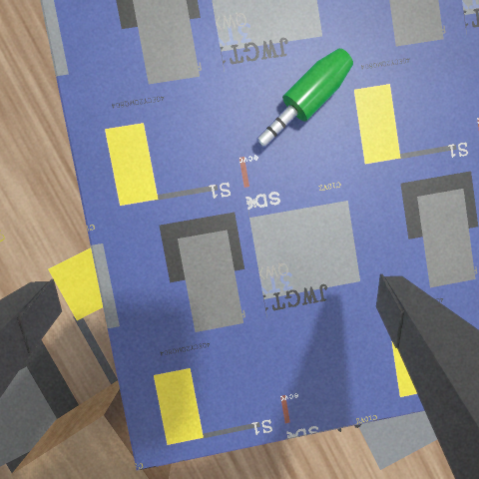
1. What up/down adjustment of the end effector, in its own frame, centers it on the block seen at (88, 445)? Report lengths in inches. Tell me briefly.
About 2.9 inches down.
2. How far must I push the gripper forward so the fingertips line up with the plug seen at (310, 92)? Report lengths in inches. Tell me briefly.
Roughly 1.3 inches ahead of the tips.
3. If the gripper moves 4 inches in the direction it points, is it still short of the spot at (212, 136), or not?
no
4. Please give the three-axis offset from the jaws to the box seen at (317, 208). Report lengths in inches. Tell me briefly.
It needs 1.1 inches right, 0.4 inches up and 1.2 inches forward.
